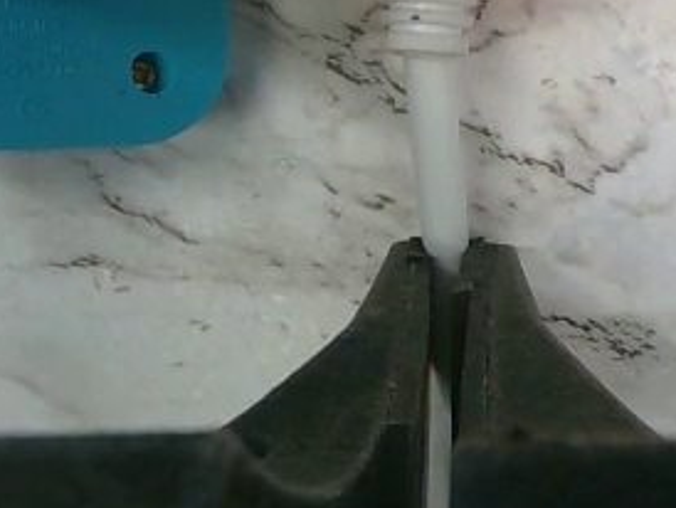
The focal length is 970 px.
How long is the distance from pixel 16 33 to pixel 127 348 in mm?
63

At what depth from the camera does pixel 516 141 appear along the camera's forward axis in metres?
0.150

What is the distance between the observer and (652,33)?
0.142m

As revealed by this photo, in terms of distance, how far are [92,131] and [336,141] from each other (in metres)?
0.039

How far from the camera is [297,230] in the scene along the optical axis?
0.161 metres

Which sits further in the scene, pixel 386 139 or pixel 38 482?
pixel 386 139

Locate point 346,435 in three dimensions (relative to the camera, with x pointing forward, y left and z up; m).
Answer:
(0.083, -0.001, -0.015)

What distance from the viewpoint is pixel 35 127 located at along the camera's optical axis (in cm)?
12.9

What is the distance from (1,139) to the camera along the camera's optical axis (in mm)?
127

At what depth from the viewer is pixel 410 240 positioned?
149 millimetres

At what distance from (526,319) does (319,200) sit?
57mm

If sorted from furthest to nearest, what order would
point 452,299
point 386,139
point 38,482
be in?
point 386,139
point 452,299
point 38,482

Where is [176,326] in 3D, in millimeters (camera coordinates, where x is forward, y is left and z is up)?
(168, 26, -11)

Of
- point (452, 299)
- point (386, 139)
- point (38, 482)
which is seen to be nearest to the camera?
point (38, 482)

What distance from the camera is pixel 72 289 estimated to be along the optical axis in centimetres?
17.2

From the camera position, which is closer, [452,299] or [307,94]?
[452,299]

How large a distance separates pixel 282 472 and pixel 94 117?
75 mm

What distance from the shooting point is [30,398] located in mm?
177

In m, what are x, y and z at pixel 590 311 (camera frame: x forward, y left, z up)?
(0.151, -0.040, -0.009)

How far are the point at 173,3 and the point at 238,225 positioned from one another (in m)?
0.040

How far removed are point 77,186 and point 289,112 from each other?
0.125 ft

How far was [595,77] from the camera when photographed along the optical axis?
0.477ft

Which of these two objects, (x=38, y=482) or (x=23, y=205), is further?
(x=23, y=205)
